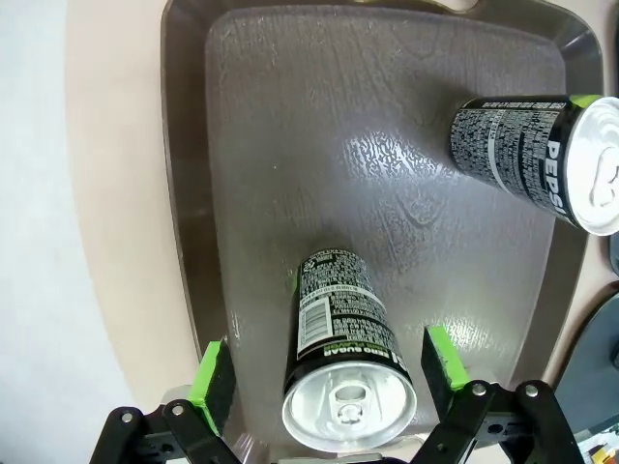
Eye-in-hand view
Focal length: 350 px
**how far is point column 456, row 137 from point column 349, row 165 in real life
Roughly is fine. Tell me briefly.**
Close to 7 centimeters.

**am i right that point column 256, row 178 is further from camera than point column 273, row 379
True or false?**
False.

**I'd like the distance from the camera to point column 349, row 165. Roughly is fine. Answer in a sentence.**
It's roughly 21 centimeters from the lens.

